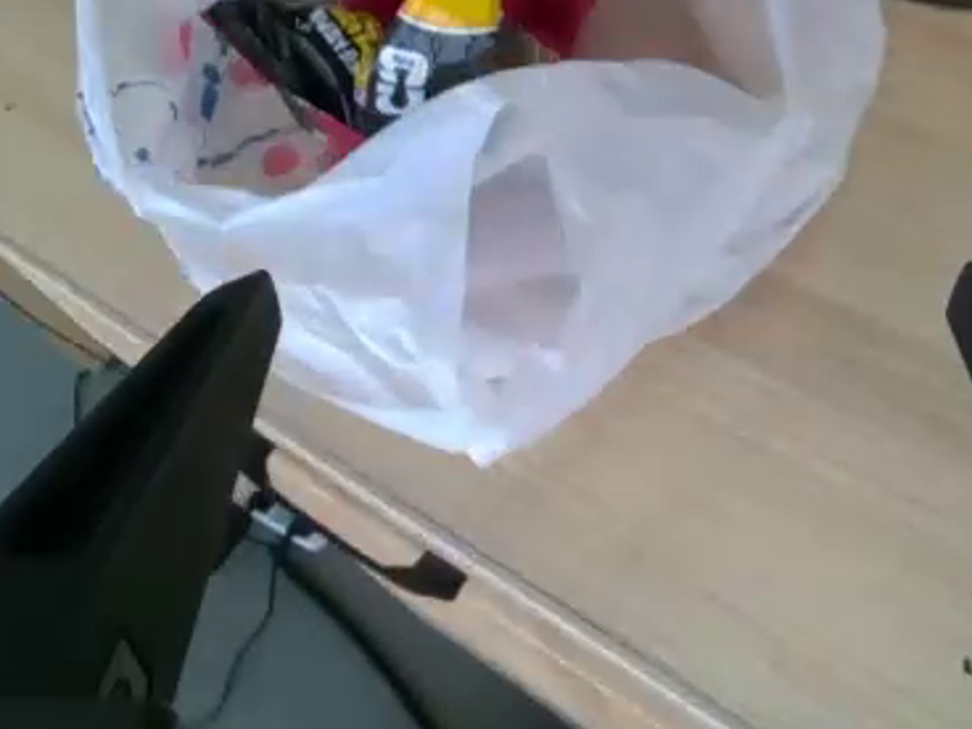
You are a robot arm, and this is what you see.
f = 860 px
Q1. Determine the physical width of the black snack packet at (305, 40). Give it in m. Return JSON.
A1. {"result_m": 0.031}

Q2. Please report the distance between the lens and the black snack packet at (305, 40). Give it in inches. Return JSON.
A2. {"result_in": 11.1}

